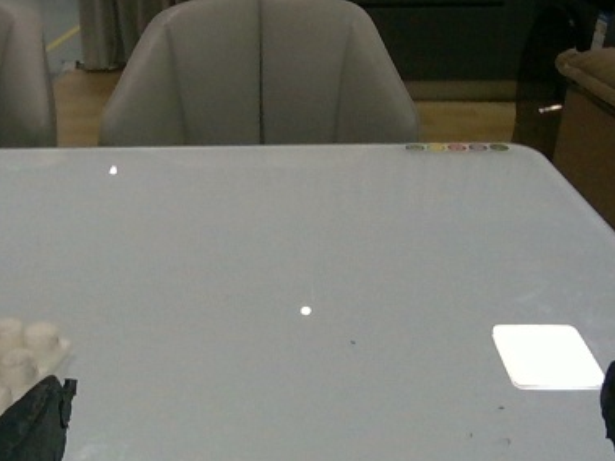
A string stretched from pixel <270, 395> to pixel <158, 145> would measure 57.5 cm.
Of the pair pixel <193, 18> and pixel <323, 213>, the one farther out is pixel <193, 18>.
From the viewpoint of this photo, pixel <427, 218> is 72.7 cm away.
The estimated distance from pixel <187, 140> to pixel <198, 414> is 61.4 cm.
